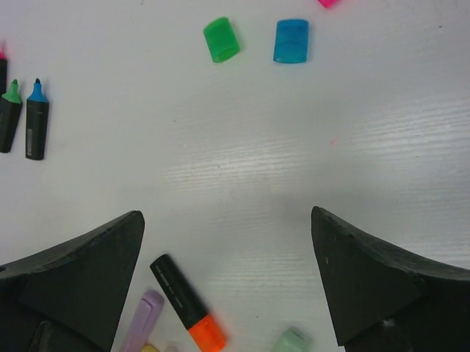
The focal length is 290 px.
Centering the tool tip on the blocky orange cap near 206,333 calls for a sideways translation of 2.2 centimetres left.
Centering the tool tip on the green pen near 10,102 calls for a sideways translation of 28.0 centimetres left.
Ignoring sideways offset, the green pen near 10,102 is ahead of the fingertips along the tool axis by 22.8 centimetres.
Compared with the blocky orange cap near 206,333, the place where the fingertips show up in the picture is higher.
